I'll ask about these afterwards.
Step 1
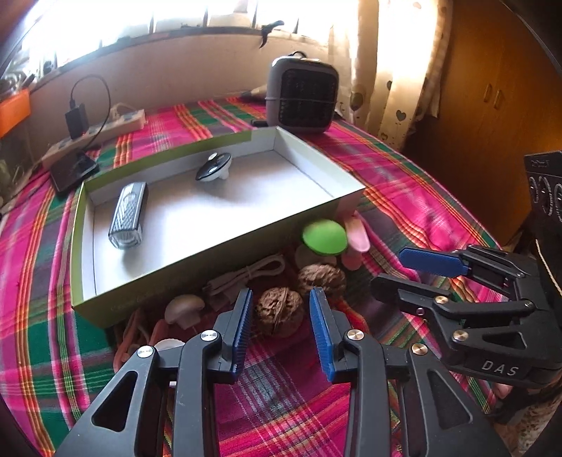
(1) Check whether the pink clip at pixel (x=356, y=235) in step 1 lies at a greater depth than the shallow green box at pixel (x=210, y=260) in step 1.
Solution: yes
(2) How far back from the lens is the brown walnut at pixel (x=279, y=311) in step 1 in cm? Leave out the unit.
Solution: 11.4
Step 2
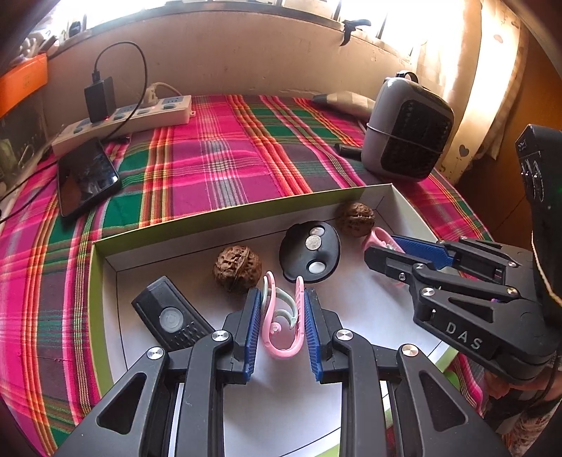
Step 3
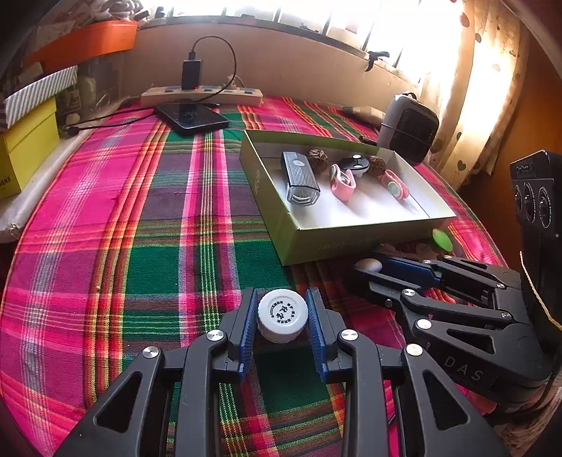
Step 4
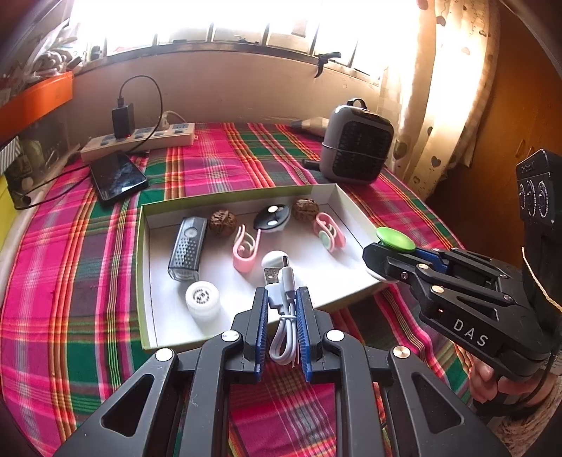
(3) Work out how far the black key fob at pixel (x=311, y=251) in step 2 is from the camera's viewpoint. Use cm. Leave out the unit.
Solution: 13.9
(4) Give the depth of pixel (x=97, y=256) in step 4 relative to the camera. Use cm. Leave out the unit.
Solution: 17.2
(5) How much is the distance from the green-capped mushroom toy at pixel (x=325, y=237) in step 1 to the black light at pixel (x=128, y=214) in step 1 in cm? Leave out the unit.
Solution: 15.3
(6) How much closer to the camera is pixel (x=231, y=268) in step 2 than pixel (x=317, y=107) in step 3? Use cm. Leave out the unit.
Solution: 39.3
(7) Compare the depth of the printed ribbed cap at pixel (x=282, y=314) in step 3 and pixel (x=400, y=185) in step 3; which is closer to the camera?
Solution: printed ribbed cap at pixel (x=282, y=314) in step 3
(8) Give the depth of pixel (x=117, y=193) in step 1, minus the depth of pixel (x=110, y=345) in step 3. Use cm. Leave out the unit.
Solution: 9.6
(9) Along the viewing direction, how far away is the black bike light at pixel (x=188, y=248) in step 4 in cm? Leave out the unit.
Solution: 17.9
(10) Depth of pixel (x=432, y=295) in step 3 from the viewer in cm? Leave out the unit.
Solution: 16.5
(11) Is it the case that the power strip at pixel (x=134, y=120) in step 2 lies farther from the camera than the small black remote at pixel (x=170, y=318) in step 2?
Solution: yes
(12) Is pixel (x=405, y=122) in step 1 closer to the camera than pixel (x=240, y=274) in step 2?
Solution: no
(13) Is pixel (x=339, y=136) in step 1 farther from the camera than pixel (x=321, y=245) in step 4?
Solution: yes
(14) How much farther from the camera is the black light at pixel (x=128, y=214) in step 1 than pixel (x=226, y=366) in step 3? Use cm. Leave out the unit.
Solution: 7.4
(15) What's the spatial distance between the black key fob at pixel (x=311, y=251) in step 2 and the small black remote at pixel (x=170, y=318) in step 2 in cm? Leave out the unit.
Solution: 9.3
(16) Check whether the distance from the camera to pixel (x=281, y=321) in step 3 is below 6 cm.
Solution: no
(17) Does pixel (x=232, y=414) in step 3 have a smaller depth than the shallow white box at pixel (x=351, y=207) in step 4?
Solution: yes
